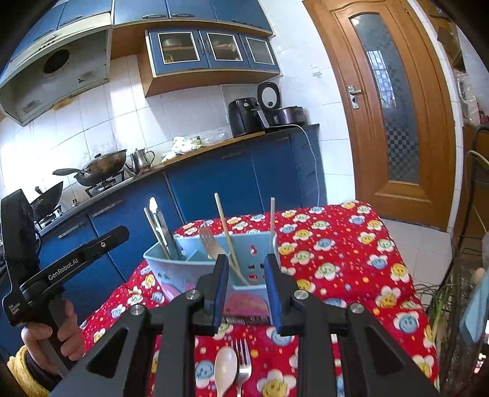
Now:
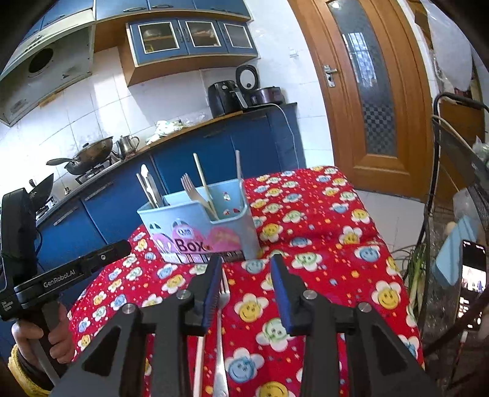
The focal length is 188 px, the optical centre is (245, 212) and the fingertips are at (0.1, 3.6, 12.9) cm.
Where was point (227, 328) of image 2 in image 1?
out of view
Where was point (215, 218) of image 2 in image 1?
[238, 277]
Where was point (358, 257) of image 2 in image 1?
[397, 328]
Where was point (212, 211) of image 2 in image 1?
[235, 268]
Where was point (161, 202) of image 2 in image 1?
[173, 244]
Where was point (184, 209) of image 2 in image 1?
[200, 268]
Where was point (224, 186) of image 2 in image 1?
[251, 238]
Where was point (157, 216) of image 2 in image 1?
[167, 266]
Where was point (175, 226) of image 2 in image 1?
[189, 282]
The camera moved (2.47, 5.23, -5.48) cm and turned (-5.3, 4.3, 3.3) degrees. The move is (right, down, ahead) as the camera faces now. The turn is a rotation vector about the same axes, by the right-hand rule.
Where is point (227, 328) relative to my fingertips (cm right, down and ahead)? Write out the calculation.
Match in image 1: out of view, so can't triangulate
Depth ≈ 18.3 cm
Right of the camera ≈ -2.0 cm
Down from the camera ≈ 13.3 cm
From the fingertips = (right, down, depth) - fingertips = (-2.0, 13.3, 18.3) - (0.1, 3.6, 12.9) = (-2.1, 9.7, 5.4) cm
Between the fingers? no
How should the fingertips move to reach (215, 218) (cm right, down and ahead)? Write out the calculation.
Match in image 1: (238, 277)
Lens distortion: small
Without the rotation = (238, 277) rotated by (5.3, -4.3, -3.3) degrees = (227, 259)
Parallax in y = 259 - 218 = 41 px
Pixels from centre = 259 - 212 = 47 px
Depth = (focal length * move down - pixels from centre * move ahead) / parallax = (188 * 5.23 - 47 * (-5.48)) / 41 = (983.24 - (-257.56)) / 41 = 1240.8 / 41 = 30.3 cm
Right of the camera = (x - centre x) * depth / focal length = (215 - 245) * 30.3 / 188 = -4.8 cm
Down from the camera = (y - centre y) * depth / focal length = (218 - 212) * 30.3 / 188 = 1.0 cm
From the fingertips = (right, down, depth) - fingertips = (-4.8, 1.0, 30.3) - (0.1, 3.6, 12.9) = (-4.9, -2.6, 17.4) cm
Between the fingers? no
